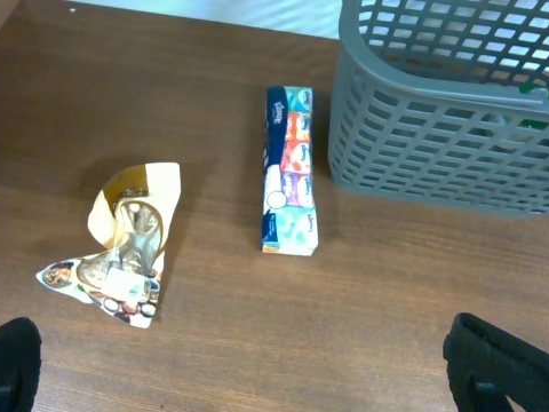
(1) how far is pixel (248, 264) from pixel (133, 275) in real life
Solution: 154 mm
(2) Compare the depth of pixel (479, 46) and pixel (248, 264); which is closer to the camera?
Solution: pixel (248, 264)
(3) Please report the distance between the lens and pixel (461, 40).
Solution: 612 mm
(4) Need the farther of pixel (133, 275) and pixel (213, 235) from the camera.
Solution: pixel (213, 235)
(5) Give an estimate of the distance between pixel (209, 95) and pixel (479, 46).
Solution: 456 mm
(6) Report the depth value at pixel (209, 95).
Solution: 645 mm
